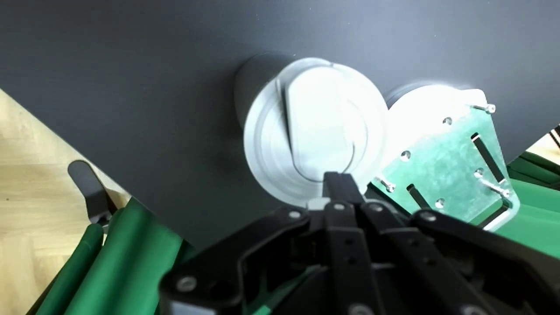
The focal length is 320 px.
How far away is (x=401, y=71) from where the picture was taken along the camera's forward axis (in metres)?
0.425

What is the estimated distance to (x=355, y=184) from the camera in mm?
153

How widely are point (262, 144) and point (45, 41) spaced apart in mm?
329

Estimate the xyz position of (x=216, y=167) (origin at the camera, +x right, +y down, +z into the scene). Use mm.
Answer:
(-87, 12, 433)

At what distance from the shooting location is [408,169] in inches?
17.86

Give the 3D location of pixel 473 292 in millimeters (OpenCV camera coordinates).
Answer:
(45, 31, 75)

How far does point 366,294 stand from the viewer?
74 mm

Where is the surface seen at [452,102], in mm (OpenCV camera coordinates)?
(229, -76, 431)

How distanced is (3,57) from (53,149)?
89.4 cm

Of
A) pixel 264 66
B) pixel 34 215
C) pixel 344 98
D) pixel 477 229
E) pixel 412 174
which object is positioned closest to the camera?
pixel 477 229

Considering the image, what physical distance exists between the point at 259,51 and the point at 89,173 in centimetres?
100.3

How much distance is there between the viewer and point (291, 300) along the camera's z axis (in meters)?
0.084

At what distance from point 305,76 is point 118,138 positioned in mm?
317

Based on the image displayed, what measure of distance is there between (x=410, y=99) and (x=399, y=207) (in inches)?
6.29

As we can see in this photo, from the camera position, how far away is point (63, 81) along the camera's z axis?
37.1 centimetres

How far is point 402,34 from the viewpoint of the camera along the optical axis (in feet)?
1.342

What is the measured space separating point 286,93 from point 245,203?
12.04 inches

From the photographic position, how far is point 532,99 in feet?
1.527

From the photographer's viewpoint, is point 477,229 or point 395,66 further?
point 395,66

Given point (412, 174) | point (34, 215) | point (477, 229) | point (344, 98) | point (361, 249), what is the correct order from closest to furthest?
1. point (361, 249)
2. point (477, 229)
3. point (344, 98)
4. point (412, 174)
5. point (34, 215)

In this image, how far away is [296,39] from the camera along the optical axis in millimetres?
393

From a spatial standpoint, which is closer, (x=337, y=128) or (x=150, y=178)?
(x=337, y=128)

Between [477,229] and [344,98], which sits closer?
[477,229]
